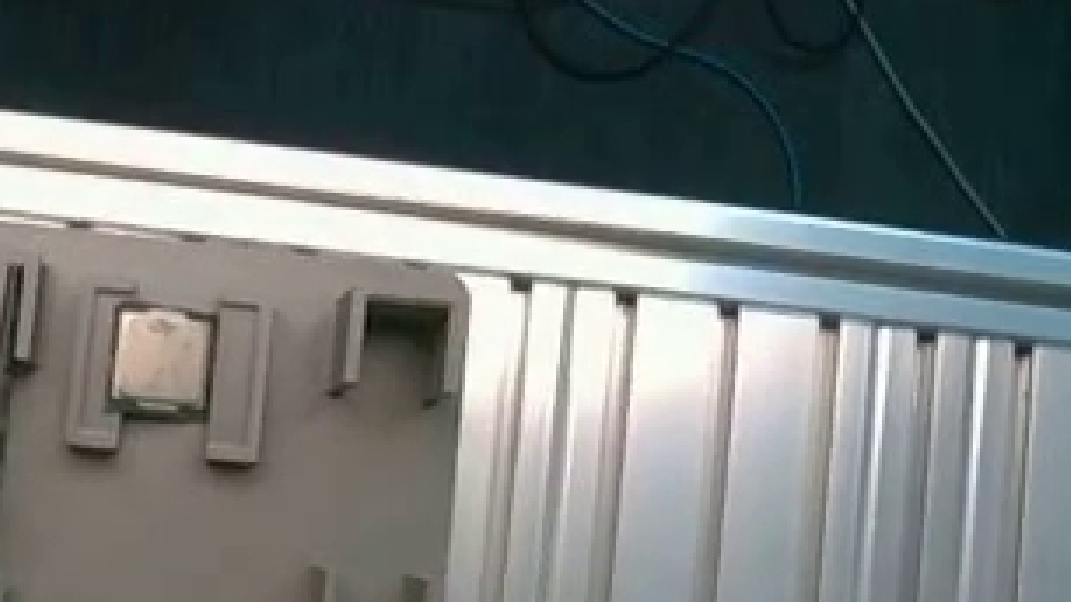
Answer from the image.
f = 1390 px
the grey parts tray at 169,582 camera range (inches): 18.7
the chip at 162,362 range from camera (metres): 0.471
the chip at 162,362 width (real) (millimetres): 32
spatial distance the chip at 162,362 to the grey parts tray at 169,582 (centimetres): 7.5
